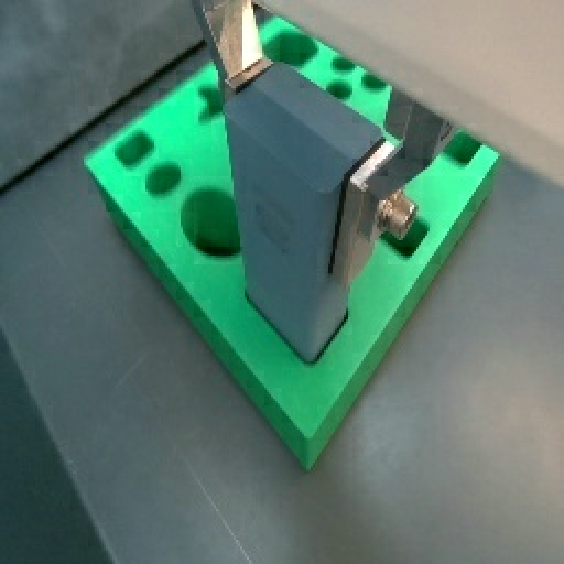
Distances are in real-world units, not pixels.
Input: What distance separates the spot at pixel (201, 439) from the spot at pixel (335, 34)?
Output: 18.9 centimetres
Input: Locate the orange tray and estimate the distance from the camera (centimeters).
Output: There isn't an orange tray in this view.
Input: I need the depth offset of the spot at pixel (452, 243) relative to the green board at (243, 375), please.
Output: 4.5 centimetres
